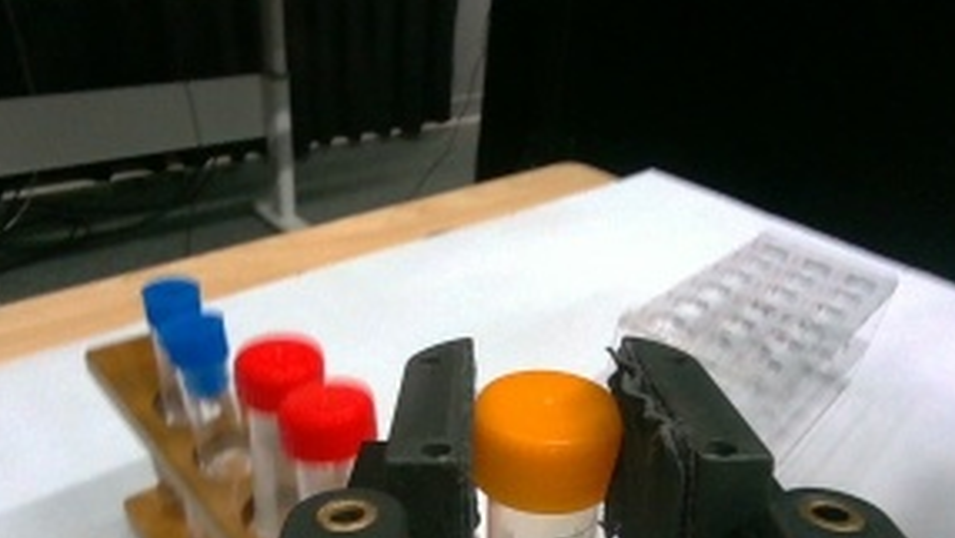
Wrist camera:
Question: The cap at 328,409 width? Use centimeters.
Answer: 2.0 centimeters

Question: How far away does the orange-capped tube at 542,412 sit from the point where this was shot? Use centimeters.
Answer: 8.7 centimeters

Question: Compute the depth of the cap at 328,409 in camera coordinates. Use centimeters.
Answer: 15.2 centimeters

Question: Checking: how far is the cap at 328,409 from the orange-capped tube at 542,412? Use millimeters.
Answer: 76 millimeters

